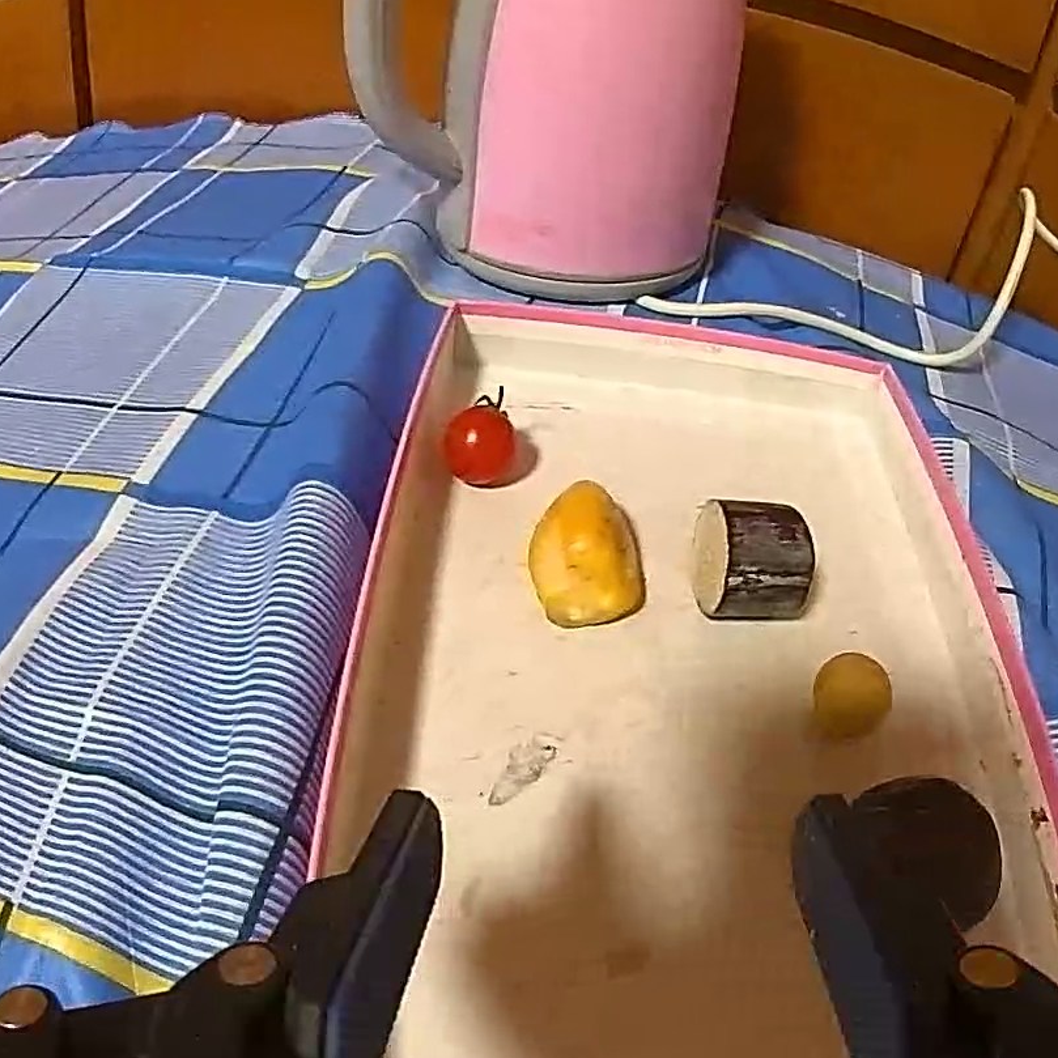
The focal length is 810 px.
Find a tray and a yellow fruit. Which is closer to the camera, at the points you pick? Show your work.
Tray: pixel (616, 1045), depth: about 16.1 cm
Yellow fruit: pixel (580, 561), depth: about 22.8 cm
Compare the depths: 16.1 < 22.8
Closer to the camera: tray
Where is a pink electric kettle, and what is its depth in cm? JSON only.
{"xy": [594, 47], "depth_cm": 27.7}
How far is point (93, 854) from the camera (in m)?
0.163
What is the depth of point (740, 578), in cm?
22.6
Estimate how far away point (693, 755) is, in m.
0.216
